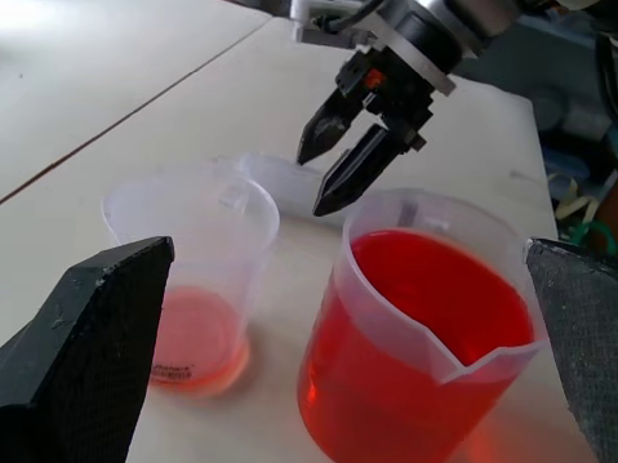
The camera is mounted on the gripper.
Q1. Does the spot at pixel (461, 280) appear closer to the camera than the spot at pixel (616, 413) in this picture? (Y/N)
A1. N

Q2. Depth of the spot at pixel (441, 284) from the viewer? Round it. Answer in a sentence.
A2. The depth of the spot at pixel (441, 284) is 26 centimeters.

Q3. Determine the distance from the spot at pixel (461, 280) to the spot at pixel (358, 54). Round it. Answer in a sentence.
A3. The direct distance between the spot at pixel (461, 280) and the spot at pixel (358, 54) works out to 15 centimeters.

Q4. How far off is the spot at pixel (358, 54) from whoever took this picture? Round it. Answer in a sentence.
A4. The depth of the spot at pixel (358, 54) is 32 centimeters.

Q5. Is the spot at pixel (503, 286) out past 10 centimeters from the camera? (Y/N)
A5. Y

